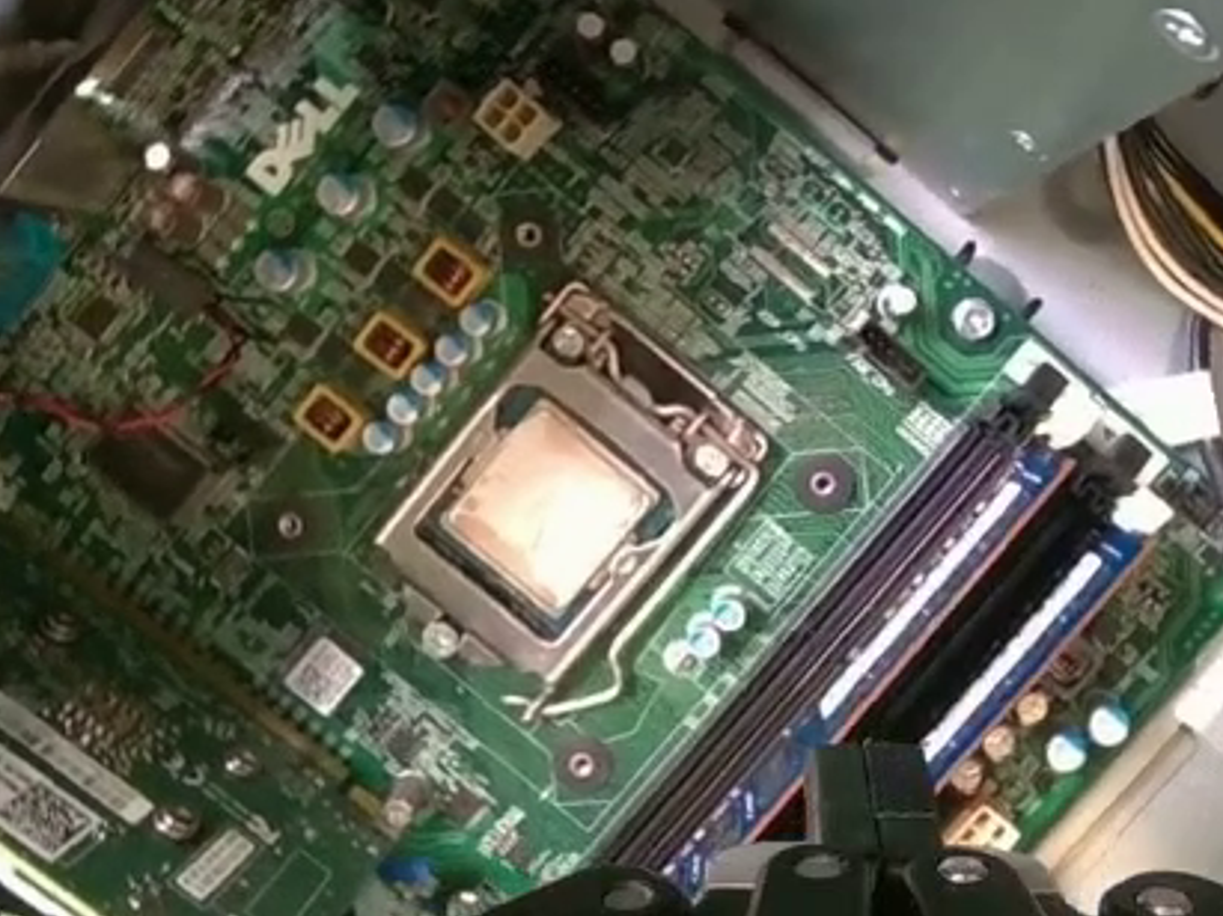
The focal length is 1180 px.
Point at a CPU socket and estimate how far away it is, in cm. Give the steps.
Position in the image: (560, 518)
Opposite edges: (466, 652), (681, 367)
Apparent span = sqrt((681 - 466)^2 + (652 - 367)^2) = 357 px
Physical span: about 7.1 cm
Depth = focal length * physical span / apparent span = 1180 * 7.1 / 357 = 23.5 cm
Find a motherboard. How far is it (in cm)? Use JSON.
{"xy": [447, 447], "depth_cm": 22.8}
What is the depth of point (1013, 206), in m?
0.237
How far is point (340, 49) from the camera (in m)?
0.225
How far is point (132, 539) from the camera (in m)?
0.233
